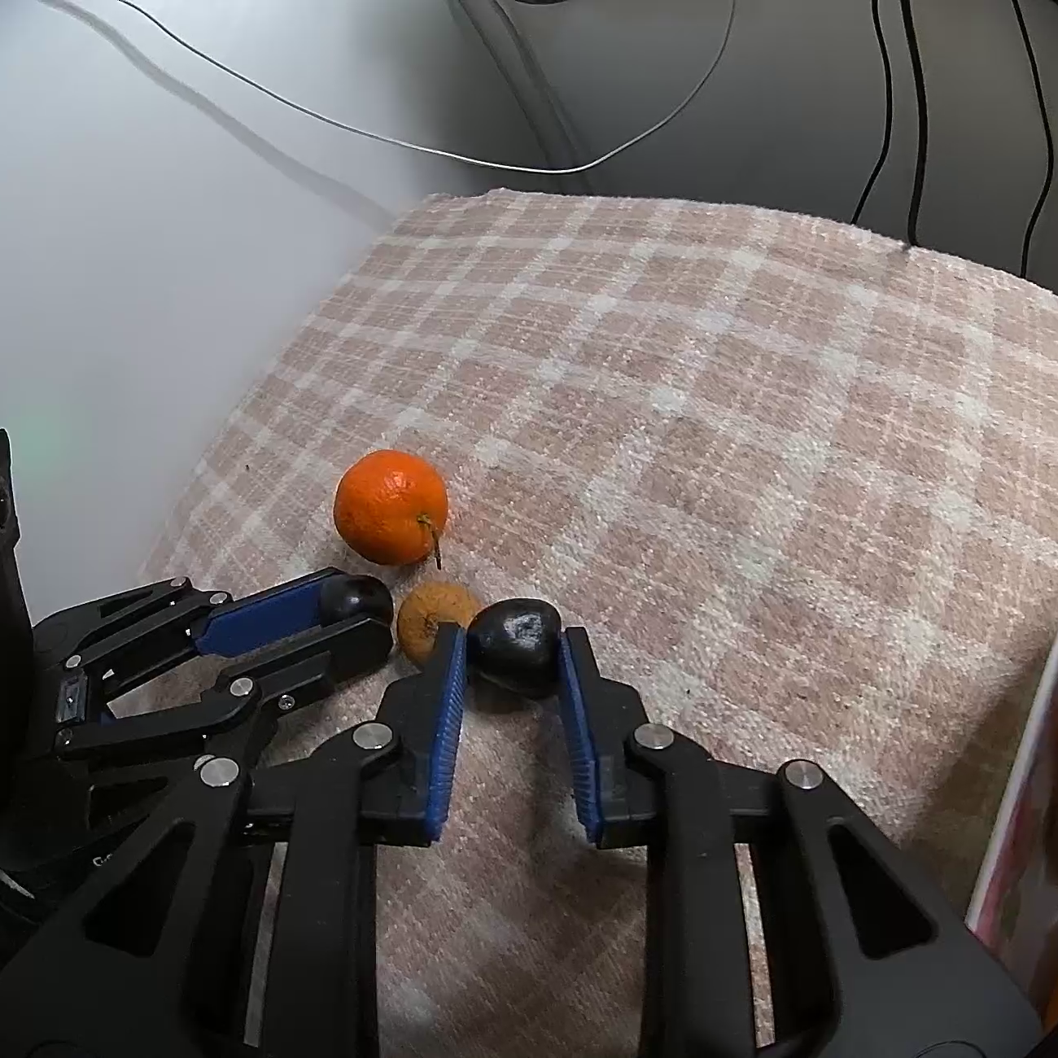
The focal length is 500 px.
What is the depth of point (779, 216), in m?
0.17
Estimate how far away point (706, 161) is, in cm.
29.3
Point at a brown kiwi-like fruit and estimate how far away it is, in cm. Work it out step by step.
Location: (436, 601)
Endpoints: (399, 644), (464, 587)
Size in the image = sqrt((464 - 399)^2 + (644 - 587)^2) = 86 px
True size ≈ 2.5 cm
Depth = focal length * true size / size in the image = 500 * 2.5 / 86 = 14.5 cm
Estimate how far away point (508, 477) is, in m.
0.17
